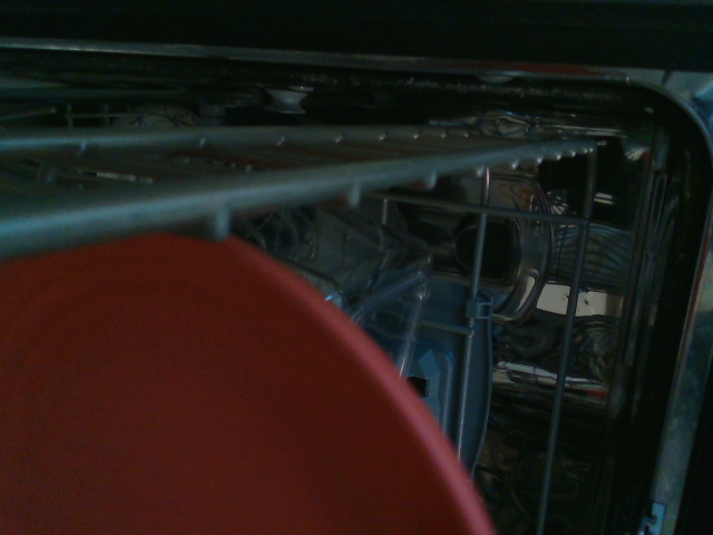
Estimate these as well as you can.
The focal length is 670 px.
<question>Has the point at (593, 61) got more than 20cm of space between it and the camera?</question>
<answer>Yes.</answer>
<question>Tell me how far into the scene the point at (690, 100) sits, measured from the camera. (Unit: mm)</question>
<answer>The depth is 286mm.</answer>
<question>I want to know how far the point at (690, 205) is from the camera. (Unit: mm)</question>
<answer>Looks like 301mm.</answer>
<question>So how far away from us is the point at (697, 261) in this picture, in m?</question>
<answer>I'd say 0.300m.</answer>
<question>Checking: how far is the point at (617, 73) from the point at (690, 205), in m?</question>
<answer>Roughly 0.067m in a straight line.</answer>
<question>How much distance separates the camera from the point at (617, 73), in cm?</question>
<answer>That's 29.1cm.</answer>
